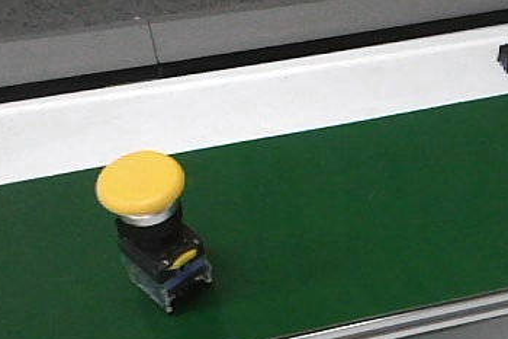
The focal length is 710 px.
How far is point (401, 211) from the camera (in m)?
0.397
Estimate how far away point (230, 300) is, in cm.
36.2
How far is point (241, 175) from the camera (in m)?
0.419
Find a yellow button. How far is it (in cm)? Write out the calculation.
Pixel: (144, 181)
Endpoints: (97, 182), (183, 182)
Apparent size = 183 − 97 = 86 px
True size ≈ 3.8 cm
Distance = focal length × true size / apparent size = 710 × 3.8 / 86 = 31.4 cm
